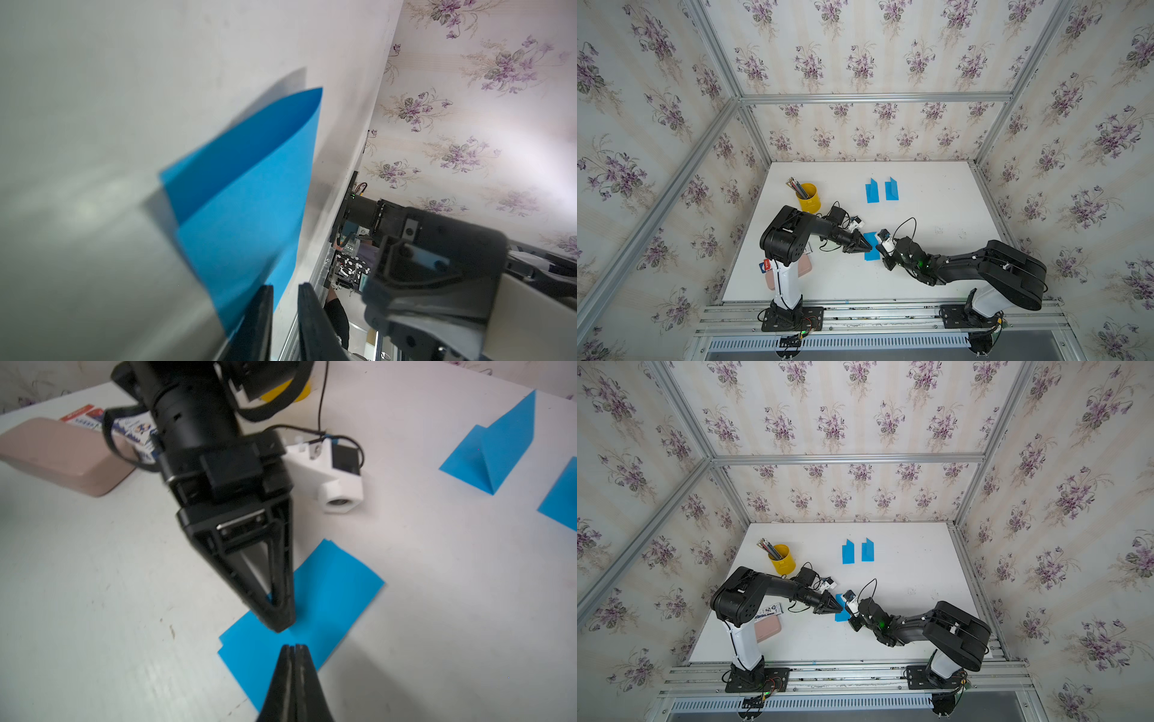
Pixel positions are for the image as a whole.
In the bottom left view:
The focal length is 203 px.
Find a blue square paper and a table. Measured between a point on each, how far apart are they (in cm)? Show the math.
Blue square paper: at (331, 592), depth ~ 16.2 cm
Table: at (436, 579), depth ~ 16.6 cm
Difference in the image plane ~ 8.8 cm
Depth difference = 16.6 - 16.2 = 0.4 cm
Straight-line distance = sqrt(difference in the image plane**2 + depth difference**2) = sqrt(8.8**2 + 0.4**2) = 8.8 cm
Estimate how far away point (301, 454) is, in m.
0.156
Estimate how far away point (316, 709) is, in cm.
5.6
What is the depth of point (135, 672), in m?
0.137
